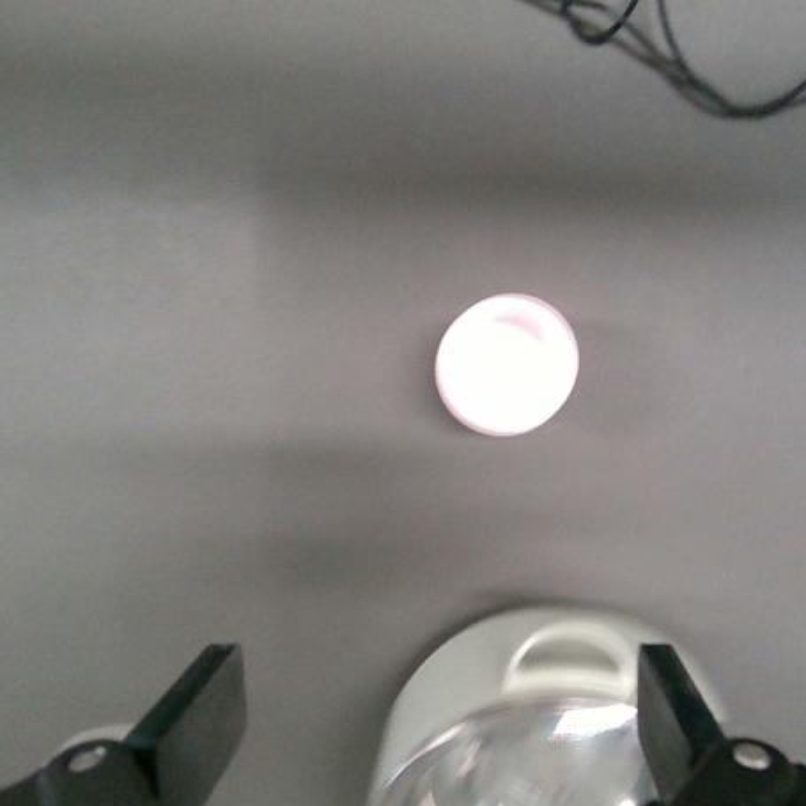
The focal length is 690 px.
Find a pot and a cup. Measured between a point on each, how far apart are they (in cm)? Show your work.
Pot: at (558, 753), depth ≈ 49.2 cm
Cup: at (509, 362), depth ≈ 45.5 cm
Offset in the image plane ≈ 28.1 cm
Depth offset = 49.2 - 45.5 = 3.7 cm
Total distance = sqrt(offset in the image plane^2 + depth offset^2) = sqrt(28.1^2 + 3.7^2) = 28.3 cm
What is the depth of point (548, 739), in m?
0.49
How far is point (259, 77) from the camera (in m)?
0.45
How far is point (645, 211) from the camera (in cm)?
45.3
